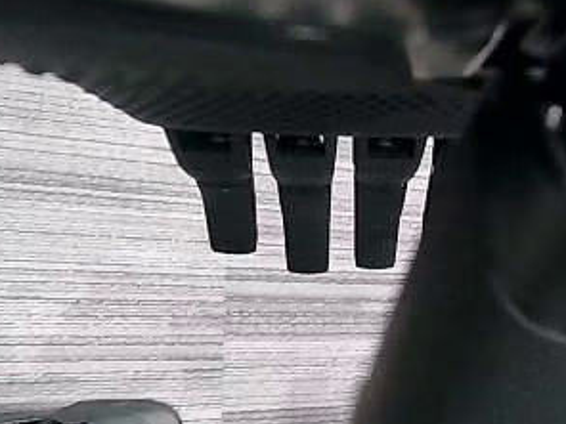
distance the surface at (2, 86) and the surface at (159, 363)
It's about 11.7 inches.
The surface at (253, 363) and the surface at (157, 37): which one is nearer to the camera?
Going with the surface at (157, 37).
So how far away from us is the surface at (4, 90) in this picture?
Close to 24.0 inches.
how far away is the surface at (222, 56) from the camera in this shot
2.5 inches.
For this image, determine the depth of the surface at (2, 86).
Somewhere near 24.0 inches.
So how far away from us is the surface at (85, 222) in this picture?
23.4 inches or so.
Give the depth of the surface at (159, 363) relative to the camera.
Close to 22.6 inches.
